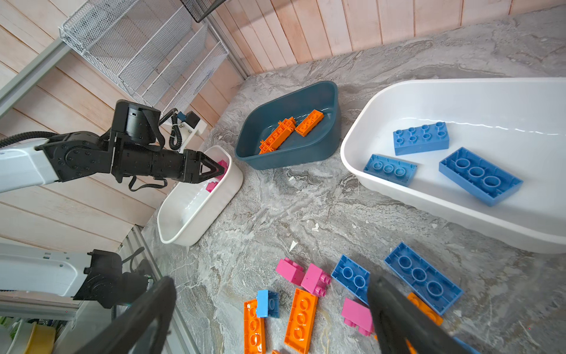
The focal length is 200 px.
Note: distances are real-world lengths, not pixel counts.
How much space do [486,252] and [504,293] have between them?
0.04 meters

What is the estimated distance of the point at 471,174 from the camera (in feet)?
0.78

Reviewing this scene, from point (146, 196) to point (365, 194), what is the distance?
2.461ft

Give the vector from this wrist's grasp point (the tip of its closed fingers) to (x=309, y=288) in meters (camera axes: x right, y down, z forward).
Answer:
(0.054, 0.092, 0.167)

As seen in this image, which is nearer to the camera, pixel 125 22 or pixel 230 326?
pixel 230 326

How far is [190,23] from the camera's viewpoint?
2.180 ft

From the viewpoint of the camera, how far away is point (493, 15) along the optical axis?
368 millimetres

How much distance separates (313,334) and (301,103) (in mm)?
412

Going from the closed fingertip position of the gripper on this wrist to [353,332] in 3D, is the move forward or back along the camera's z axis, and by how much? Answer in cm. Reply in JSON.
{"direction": "forward", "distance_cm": 14.4}

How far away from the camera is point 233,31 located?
760 millimetres

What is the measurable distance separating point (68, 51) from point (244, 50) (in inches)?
21.27

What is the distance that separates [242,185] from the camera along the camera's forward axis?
49.6cm

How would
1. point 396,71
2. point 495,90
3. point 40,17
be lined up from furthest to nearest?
point 40,17 → point 396,71 → point 495,90

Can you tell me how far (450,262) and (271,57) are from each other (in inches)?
29.87

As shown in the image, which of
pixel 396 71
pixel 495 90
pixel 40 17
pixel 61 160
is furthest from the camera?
pixel 40 17

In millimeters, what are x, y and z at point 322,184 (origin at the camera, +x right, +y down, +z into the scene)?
(99, 19, 369)

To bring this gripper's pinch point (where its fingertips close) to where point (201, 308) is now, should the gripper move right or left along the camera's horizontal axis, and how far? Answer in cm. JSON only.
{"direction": "left", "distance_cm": 12.9}

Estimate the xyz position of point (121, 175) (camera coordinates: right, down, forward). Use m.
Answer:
(-0.267, 0.003, 0.360)

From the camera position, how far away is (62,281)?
355mm

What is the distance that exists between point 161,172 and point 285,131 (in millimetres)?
279

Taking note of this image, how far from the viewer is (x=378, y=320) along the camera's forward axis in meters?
0.09

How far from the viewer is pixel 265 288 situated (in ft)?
1.08

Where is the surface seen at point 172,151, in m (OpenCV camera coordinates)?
(-0.200, -0.042, 0.411)

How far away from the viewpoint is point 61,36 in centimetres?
48.3

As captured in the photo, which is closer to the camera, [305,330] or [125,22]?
[305,330]

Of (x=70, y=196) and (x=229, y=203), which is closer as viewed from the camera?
(x=229, y=203)

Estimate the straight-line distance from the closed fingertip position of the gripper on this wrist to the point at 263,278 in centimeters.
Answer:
27.2
